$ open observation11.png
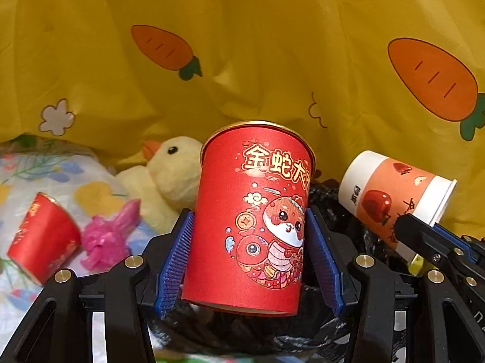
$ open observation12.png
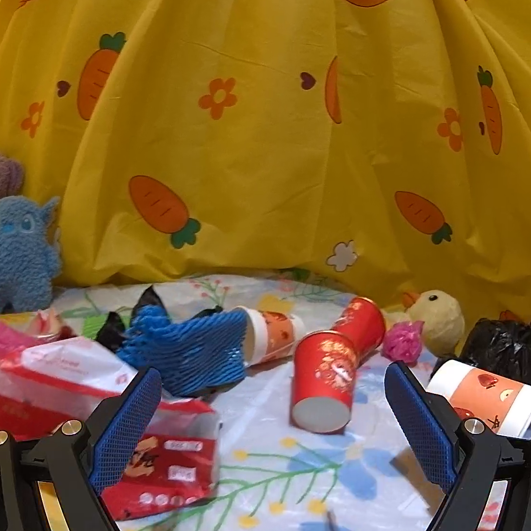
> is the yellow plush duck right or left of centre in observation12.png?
right
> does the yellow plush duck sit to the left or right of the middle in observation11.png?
left
